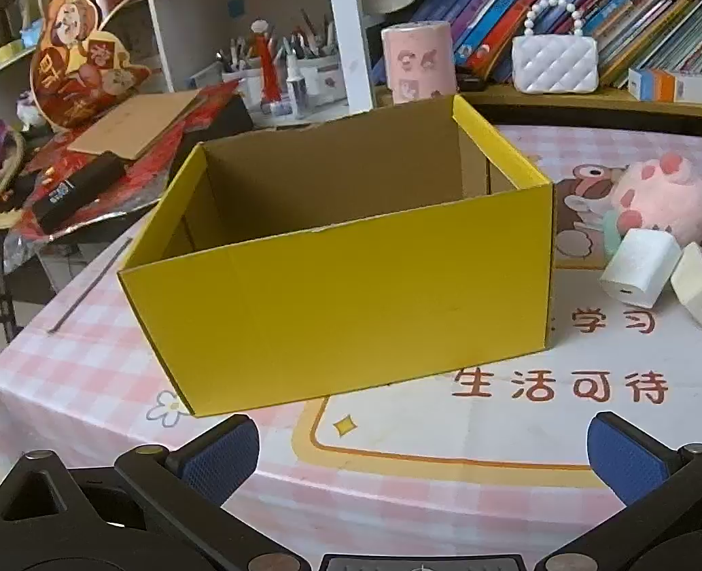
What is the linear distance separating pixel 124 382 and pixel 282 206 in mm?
212

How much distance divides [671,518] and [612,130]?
69.1 centimetres

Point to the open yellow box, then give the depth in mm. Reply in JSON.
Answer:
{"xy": [349, 294], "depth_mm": 273}

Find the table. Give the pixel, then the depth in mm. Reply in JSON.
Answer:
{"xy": [491, 438], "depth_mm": 266}

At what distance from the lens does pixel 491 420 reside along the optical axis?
0.276 m

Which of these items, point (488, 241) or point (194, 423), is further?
point (194, 423)

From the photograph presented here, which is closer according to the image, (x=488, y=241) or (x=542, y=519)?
(x=542, y=519)

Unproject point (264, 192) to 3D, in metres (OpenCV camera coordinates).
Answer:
(-0.081, -0.085, 0.458)

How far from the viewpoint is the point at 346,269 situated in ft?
0.867

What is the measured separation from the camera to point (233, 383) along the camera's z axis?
0.305 m

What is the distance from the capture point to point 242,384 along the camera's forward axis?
0.306 metres

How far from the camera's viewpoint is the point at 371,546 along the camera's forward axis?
10.68 inches

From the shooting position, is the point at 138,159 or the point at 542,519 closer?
the point at 542,519

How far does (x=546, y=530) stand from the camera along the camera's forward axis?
218mm

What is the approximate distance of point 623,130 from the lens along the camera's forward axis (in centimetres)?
61.3

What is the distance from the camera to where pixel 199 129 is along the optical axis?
29.40 inches

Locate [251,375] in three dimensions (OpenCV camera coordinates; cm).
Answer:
(-6.1, 5.4, 30.3)

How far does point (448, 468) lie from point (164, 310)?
0.178 m

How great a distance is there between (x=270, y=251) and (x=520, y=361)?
17.1 cm
